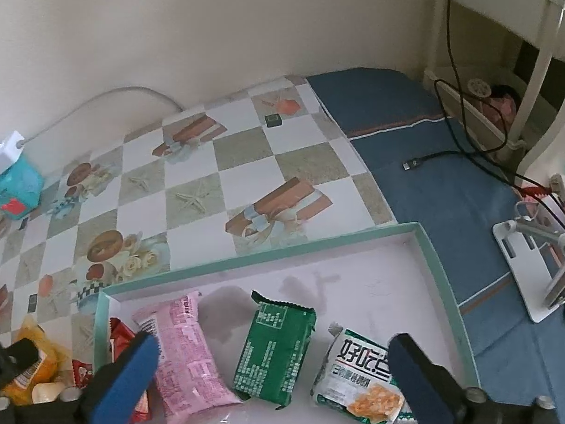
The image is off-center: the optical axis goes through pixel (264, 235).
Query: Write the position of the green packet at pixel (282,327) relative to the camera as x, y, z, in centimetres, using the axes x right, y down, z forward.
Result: 0.8, 5.3, 19.7
